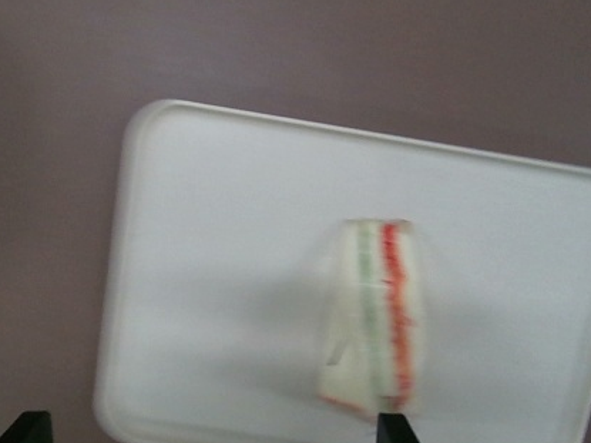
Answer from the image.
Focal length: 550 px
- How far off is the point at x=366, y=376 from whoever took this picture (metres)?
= 0.430
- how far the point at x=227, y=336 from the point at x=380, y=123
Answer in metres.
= 0.198
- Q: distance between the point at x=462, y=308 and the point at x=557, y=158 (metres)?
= 0.130
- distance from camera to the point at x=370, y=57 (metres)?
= 0.407
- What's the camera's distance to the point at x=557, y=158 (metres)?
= 0.420
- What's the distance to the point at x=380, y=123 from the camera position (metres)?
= 0.412
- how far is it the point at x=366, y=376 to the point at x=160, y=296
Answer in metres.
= 0.172
